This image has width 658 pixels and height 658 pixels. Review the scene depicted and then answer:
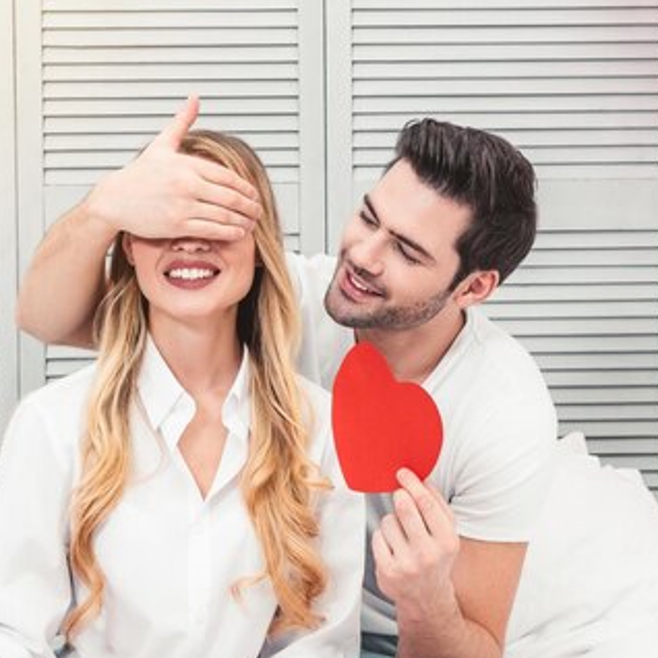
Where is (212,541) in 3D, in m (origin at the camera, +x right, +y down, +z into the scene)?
(-0.13, 0.24, 1.60)

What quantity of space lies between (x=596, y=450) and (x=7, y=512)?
1.40 metres

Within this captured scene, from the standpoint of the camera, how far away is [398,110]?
266 cm

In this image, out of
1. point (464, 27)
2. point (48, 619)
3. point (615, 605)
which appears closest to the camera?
point (48, 619)

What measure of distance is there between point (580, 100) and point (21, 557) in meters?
1.52

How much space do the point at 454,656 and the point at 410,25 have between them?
135 cm

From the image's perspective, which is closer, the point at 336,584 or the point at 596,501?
the point at 336,584

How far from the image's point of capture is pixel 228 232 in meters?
1.58

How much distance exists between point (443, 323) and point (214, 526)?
1.58 ft

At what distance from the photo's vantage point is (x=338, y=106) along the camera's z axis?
8.72ft

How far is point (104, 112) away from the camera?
2667mm

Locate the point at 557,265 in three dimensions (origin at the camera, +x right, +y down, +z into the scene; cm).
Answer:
(44, -12, 269)

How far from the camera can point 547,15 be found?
265cm

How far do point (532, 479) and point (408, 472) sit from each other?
0.29 meters

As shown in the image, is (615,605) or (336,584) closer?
(336,584)

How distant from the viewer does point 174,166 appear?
5.14ft

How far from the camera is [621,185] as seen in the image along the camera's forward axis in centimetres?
266

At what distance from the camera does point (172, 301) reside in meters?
1.63

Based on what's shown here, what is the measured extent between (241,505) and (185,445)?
11 cm

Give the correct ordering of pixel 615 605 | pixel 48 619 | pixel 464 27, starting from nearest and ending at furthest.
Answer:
pixel 48 619, pixel 615 605, pixel 464 27

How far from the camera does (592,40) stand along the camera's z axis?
265cm

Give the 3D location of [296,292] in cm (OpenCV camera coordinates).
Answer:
(-4, -5, 187)

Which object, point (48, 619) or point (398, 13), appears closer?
point (48, 619)
